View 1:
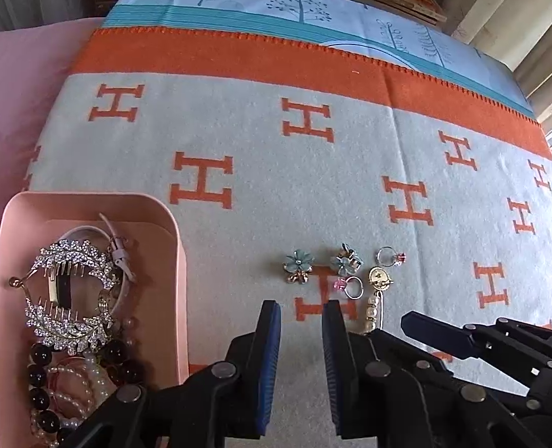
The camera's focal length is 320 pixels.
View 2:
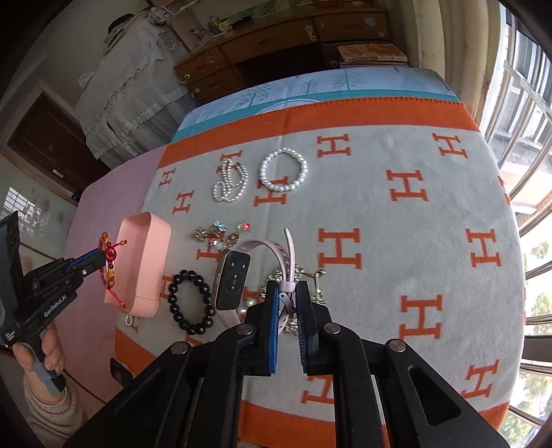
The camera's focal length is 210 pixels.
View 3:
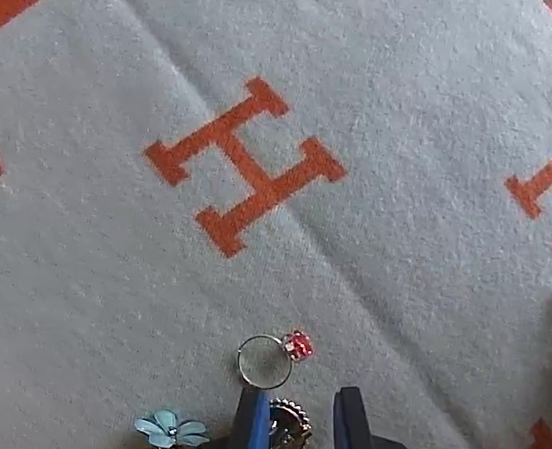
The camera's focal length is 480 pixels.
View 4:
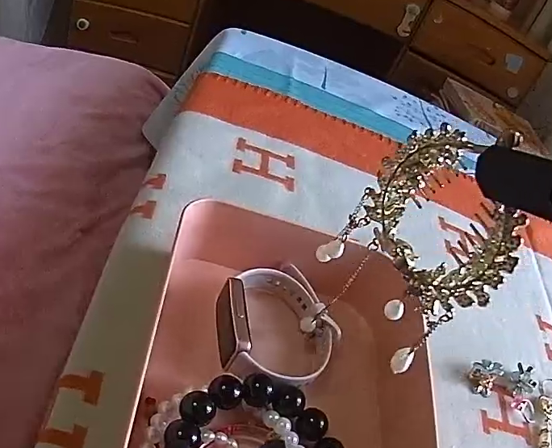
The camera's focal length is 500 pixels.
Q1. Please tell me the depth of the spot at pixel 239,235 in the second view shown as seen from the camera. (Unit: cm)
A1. 27.1cm

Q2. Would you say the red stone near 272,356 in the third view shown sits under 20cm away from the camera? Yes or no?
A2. Yes

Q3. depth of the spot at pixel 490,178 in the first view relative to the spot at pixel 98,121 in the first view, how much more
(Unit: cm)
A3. 6.4cm

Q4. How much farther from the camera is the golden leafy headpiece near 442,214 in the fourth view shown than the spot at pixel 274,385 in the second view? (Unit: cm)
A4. 21.7cm

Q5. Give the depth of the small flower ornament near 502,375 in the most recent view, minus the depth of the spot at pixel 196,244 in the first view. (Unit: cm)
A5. 8.3cm

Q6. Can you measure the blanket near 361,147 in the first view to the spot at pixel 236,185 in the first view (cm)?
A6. 11.9cm

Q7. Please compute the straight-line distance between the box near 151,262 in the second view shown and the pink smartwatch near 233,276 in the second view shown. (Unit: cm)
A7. 22.3cm

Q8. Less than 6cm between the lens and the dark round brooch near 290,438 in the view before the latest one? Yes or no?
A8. No

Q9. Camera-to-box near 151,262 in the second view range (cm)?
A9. 28.0cm

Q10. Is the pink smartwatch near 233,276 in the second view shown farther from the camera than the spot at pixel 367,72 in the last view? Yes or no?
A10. No

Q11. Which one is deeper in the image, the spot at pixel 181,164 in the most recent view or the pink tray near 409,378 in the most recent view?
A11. The spot at pixel 181,164 in the most recent view

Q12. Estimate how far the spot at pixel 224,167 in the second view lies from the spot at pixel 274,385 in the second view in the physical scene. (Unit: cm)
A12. 32.3cm

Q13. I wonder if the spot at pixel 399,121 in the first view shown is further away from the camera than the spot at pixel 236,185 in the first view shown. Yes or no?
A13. Yes

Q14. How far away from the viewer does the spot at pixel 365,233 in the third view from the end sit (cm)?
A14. 21.5cm

